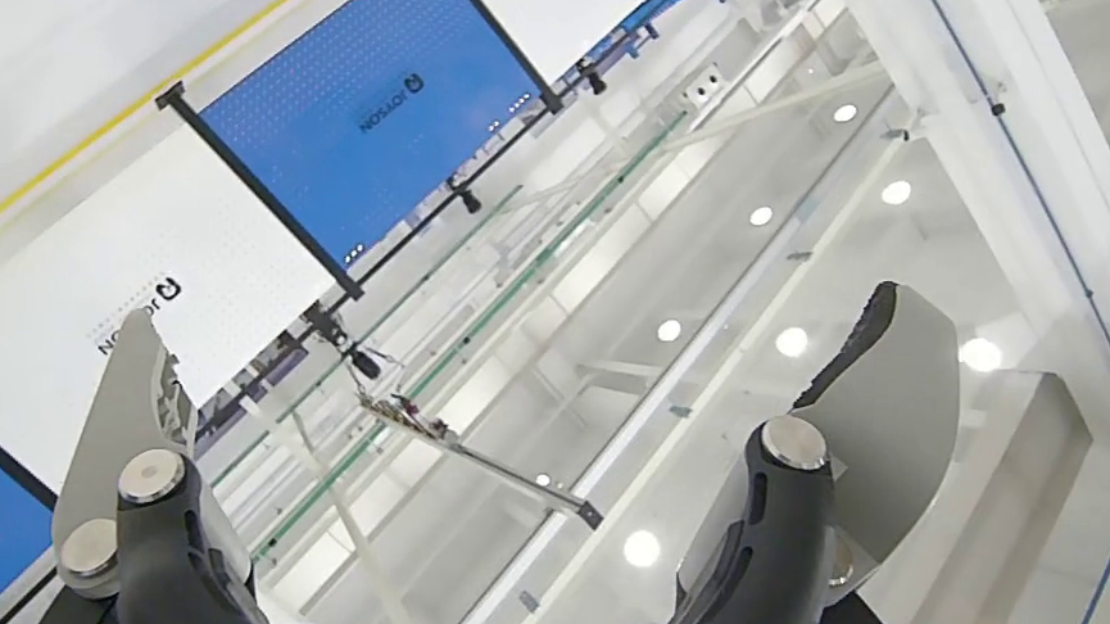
the wall panels width (meters) = 0.77
depth at the wall panels (meters) = 2.46
the wall panels real-world length (meters) = 1.10
